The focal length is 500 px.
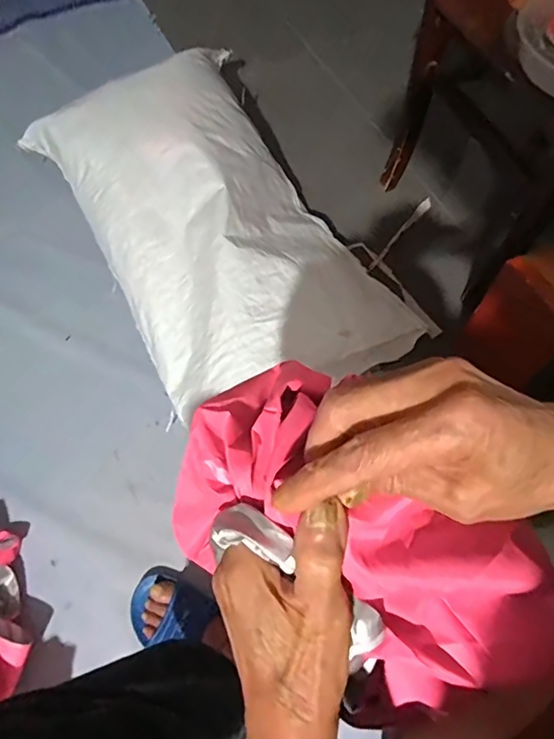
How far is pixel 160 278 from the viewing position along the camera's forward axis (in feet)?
2.80

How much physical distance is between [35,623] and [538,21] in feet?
3.77

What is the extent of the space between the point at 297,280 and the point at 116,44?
40.97 inches

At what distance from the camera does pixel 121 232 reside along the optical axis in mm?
876

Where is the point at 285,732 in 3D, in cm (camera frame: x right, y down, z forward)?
(0.4, 17.6, 24.4)

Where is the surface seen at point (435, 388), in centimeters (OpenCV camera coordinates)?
(7.3, 0.9, 23.0)

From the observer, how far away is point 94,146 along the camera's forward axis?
896mm

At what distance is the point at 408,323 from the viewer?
2.922 ft

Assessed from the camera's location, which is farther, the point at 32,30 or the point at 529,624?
the point at 32,30

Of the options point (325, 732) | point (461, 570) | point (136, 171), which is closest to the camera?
point (325, 732)

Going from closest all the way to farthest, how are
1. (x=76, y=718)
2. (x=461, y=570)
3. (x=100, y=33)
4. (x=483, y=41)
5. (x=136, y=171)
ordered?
(x=461, y=570) → (x=76, y=718) → (x=483, y=41) → (x=136, y=171) → (x=100, y=33)

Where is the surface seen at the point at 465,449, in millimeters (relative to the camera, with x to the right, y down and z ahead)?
(80, 34, 212)

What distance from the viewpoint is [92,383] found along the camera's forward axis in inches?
37.00

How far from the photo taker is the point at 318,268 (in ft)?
2.80

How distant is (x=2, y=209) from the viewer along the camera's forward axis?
3.626ft

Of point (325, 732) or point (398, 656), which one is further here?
point (398, 656)

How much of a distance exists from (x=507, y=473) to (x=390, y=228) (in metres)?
1.04

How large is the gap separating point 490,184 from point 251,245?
19.55 inches

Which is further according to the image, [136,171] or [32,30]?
[32,30]

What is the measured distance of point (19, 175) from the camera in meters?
1.13

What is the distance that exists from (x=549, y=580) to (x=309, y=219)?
2.577ft

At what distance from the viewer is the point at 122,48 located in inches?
54.03

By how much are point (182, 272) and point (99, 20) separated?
0.97m
